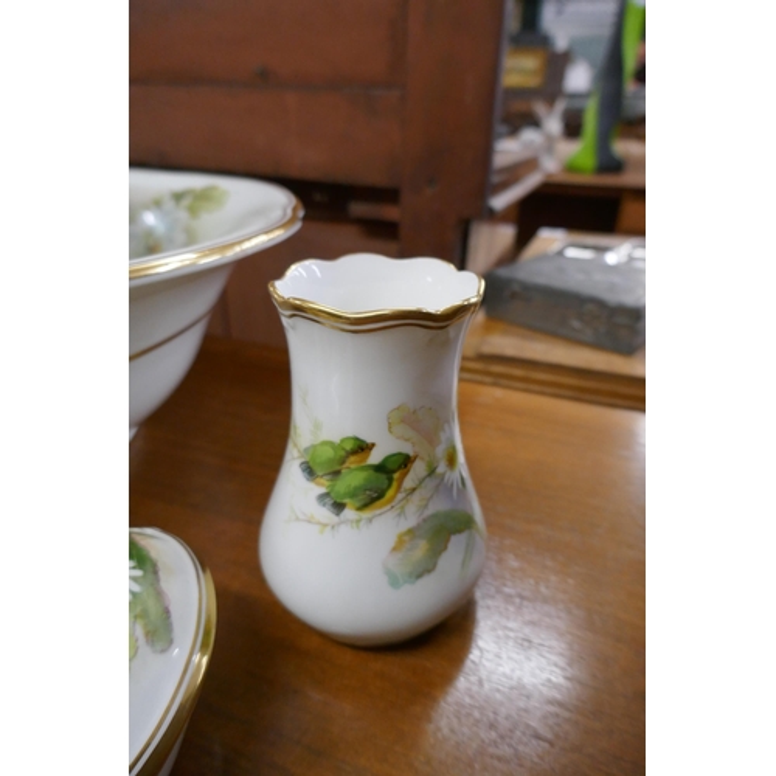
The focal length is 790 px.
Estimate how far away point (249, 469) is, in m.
0.425
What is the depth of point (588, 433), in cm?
47.4
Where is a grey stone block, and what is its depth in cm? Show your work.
Position in the image: (576, 295)
Edge pixels: (486, 289), (644, 300)
Size in pixels = sqrt((644 - 486)**2 + (300 - 289)**2) = 158 px
Actual size ~ 12.4 cm
Distance from the camera = focal length * actual size / size in pixels = 790 * 12.4 / 158 = 62.0 cm
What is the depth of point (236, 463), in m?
0.430
